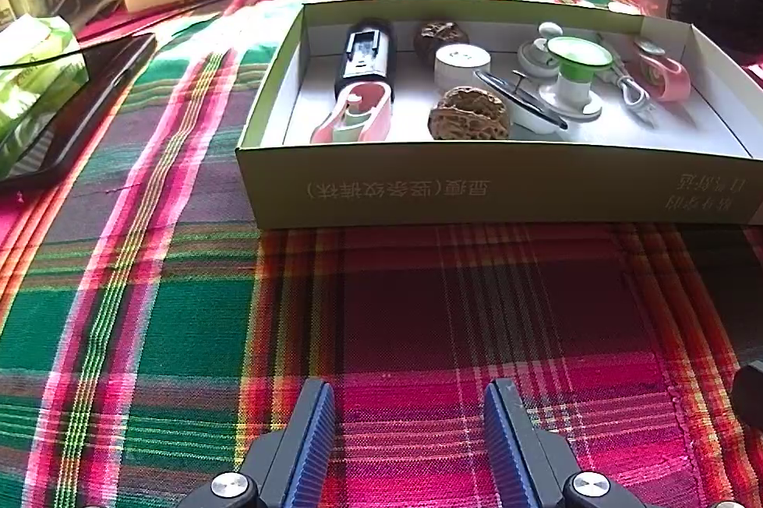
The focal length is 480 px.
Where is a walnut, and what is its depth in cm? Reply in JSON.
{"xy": [467, 113], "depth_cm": 17.0}
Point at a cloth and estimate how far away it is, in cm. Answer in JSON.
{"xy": [103, 338], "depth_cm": 14.0}
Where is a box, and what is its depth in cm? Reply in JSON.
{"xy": [679, 158], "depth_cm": 14.3}
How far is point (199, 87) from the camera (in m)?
0.24
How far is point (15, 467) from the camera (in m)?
0.11
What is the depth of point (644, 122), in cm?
21.7
